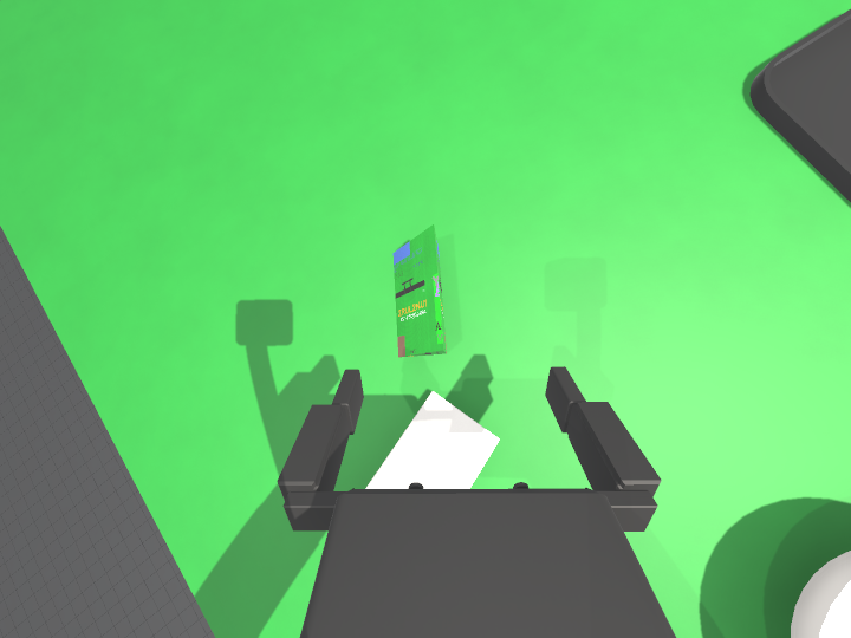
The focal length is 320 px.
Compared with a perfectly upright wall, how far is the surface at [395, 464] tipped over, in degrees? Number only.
82
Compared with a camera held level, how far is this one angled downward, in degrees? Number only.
79
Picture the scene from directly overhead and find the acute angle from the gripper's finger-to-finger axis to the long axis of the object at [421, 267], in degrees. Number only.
87
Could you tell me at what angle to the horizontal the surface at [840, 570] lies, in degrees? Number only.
70
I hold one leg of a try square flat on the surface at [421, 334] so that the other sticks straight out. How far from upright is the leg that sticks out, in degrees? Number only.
50
